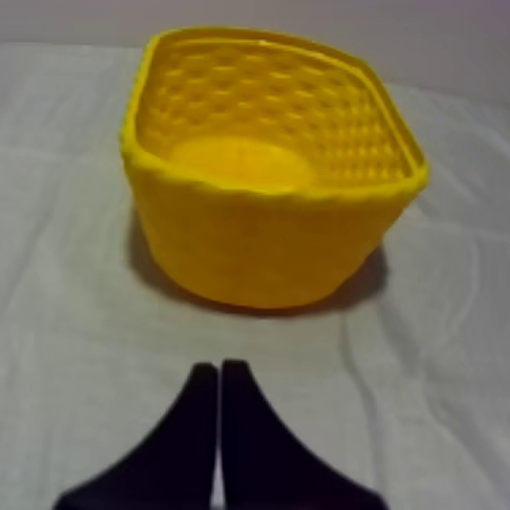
- Find the true width of the yellow basket.
- ~16.1 cm
- Give the depth of the yellow basket relative to the camera.
- ~45.6 cm
